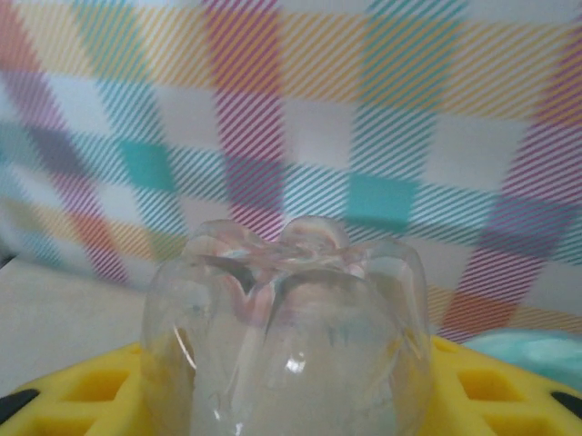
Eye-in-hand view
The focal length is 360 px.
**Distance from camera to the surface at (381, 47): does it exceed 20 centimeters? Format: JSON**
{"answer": true}

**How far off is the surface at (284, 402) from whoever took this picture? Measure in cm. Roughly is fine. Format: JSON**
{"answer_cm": 6}

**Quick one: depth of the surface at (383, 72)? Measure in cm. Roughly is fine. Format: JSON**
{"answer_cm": 37}

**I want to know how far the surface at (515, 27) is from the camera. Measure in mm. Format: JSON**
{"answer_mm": 314}

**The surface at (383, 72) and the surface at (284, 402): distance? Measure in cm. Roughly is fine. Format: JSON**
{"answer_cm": 37}

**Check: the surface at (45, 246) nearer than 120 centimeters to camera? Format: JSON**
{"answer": true}

